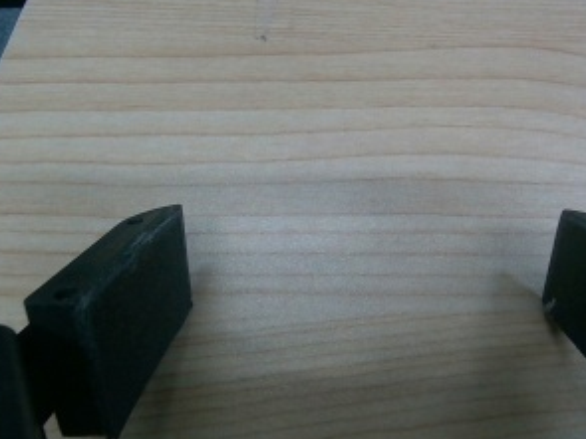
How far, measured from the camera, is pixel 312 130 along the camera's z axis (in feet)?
0.40

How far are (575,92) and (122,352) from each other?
13.7 centimetres

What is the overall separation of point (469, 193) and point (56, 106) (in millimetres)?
121

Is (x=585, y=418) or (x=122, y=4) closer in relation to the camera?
(x=585, y=418)

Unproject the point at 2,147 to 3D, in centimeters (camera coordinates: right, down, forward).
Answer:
(-8.1, -2.0, 12.7)

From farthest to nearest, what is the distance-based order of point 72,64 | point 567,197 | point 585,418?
point 72,64
point 567,197
point 585,418

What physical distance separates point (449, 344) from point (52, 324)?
0.08 meters

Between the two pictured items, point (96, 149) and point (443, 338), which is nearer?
point (443, 338)

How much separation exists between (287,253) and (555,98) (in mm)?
93

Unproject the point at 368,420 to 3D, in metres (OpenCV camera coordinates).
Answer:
(0.016, 0.042, 0.089)

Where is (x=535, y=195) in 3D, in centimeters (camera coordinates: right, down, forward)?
(6.4, -0.6, 10.9)

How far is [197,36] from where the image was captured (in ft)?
0.47

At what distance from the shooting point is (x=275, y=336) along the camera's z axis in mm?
98

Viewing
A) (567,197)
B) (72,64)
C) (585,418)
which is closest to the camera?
(585,418)

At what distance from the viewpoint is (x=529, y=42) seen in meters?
0.13

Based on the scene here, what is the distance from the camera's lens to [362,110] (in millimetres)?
125

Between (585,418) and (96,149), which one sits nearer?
(585,418)

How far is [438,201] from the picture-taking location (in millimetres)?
110

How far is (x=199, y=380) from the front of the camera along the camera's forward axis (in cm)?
9.5

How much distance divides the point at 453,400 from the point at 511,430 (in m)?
0.01

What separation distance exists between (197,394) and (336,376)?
3.0 centimetres

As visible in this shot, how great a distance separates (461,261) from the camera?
0.336 feet

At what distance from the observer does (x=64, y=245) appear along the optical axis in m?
0.11
